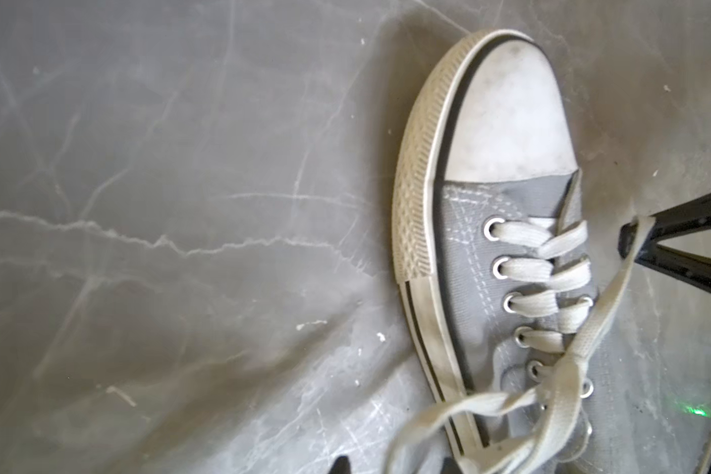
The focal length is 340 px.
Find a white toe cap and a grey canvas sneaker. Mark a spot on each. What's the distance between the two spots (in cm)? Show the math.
White toe cap: at (510, 137), depth: about 12.5 cm
Grey canvas sneaker: at (510, 320), depth: about 13.9 cm
Offset in the image plane: about 6.5 cm
Depth offset = 13.9 - 12.5 = 1.4 cm
Total distance = sqrt(offset in the image plane^2 + depth offset^2) = sqrt(6.5^2 + 1.4^2) = 6.6 cm
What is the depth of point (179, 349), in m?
0.109
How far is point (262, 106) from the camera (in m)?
0.121
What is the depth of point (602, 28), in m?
0.224
